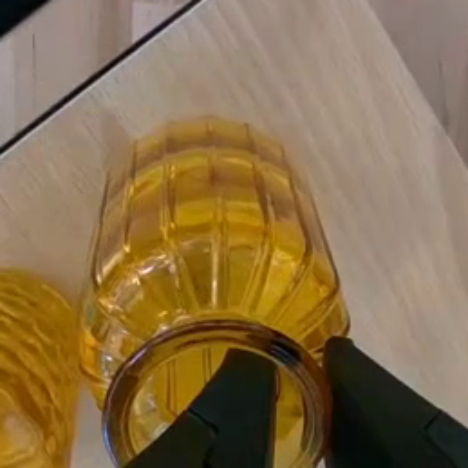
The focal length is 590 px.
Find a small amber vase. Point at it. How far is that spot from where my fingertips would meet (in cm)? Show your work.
Where the fingertips would meet: at (303, 365), depth ≈ 11.0 cm
Small amber vase: at (212, 264), depth ≈ 10.2 cm
Forward = object depth - fingertip depth = 10.2 - 11.0 = -0.8 cm
Right of the fingertips ≈ -1.7 cm
Down from the fingertips ≈ -1.9 cm
Straight-line distance = sqrt(forward^2 + right^2 + down^2) = sqrt((-0.8)^2 + (-1.7)^2 + (-1.9)^2) = 2.7 cm
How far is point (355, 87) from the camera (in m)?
0.188
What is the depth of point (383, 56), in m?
0.186
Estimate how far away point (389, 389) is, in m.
0.081
